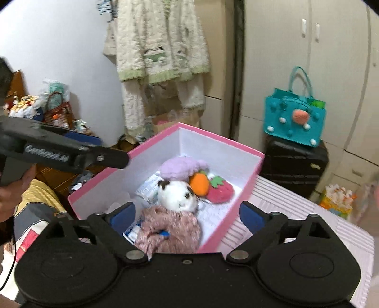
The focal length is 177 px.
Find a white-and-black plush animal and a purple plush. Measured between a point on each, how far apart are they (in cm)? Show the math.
White-and-black plush animal: pixel (176, 194), depth ~ 28.7 cm
Purple plush: pixel (180, 167), depth ~ 31.3 cm
Difference across the image ~ 4.5 cm
Depth difference = 31.3 - 28.7 = 2.6 cm
Total distance = sqrt(difference across the image**2 + depth difference**2) = sqrt(4.5**2 + 2.6**2) = 5.2 cm
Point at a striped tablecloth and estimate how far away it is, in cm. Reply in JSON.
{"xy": [296, 213], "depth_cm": 31.4}
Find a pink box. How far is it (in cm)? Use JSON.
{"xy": [220, 140], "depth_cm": 34.4}
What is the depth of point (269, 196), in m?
0.357
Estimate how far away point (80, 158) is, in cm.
11.9
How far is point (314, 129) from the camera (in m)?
0.632
